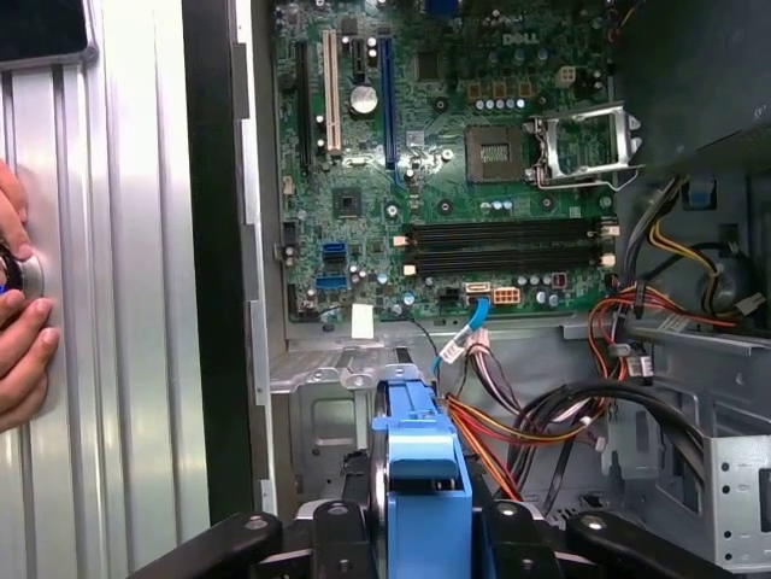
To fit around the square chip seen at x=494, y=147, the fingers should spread 41 mm.
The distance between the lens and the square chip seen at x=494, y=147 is 353 mm.
